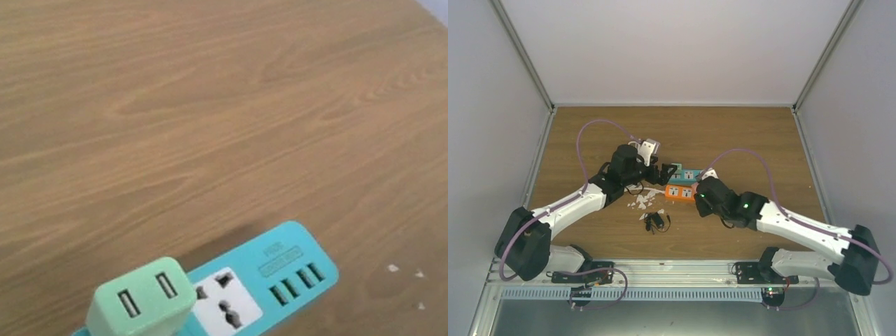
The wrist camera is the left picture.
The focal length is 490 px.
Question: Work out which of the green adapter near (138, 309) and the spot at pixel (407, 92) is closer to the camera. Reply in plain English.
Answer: Between the green adapter near (138, 309) and the spot at pixel (407, 92), the lens is nearest to the green adapter near (138, 309).

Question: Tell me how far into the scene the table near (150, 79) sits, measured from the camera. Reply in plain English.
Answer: The range from the camera to the table near (150, 79) is 15.5 in.

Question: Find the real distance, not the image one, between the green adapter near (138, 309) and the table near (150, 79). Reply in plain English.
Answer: The green adapter near (138, 309) and the table near (150, 79) sit about 9.2 in from each other.

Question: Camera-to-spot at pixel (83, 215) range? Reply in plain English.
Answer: The spot at pixel (83, 215) is at a depth of 11.9 in.

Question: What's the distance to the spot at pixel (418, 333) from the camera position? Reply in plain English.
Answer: From where the picture was taken, the spot at pixel (418, 333) is about 12.7 in away.

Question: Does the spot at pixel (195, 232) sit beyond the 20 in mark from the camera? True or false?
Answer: False.

